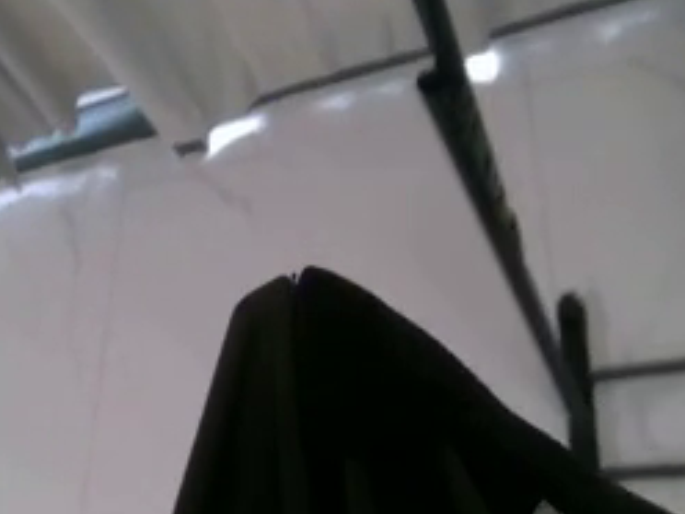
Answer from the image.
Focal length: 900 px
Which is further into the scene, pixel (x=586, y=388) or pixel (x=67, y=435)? pixel (x=67, y=435)
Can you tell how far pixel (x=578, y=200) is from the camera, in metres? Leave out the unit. 1.5
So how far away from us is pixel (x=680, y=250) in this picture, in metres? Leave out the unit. 1.4
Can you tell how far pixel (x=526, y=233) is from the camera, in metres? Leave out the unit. 1.5
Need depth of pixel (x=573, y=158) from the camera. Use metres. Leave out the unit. 1.5
